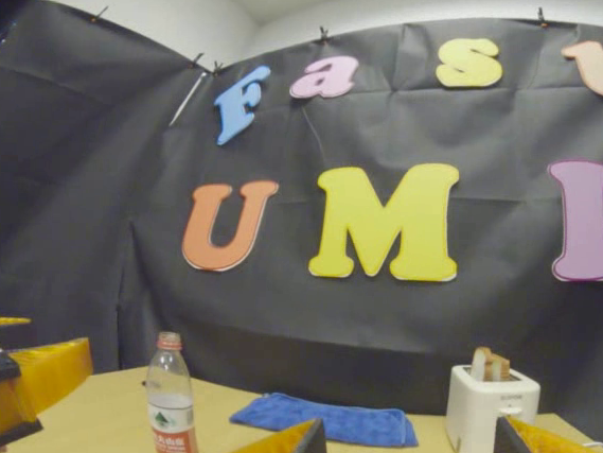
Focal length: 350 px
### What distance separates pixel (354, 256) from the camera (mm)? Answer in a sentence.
The camera sees pixel (354, 256) at a depth of 775 mm.

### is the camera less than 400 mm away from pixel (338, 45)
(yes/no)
No.

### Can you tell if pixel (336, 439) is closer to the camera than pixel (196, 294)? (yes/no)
Yes.

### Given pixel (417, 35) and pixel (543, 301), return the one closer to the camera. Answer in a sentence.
Between pixel (417, 35) and pixel (543, 301), the one that comes first in depth is pixel (543, 301).

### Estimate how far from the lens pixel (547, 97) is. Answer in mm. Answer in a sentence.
Pixel (547, 97) is at a depth of 639 mm.

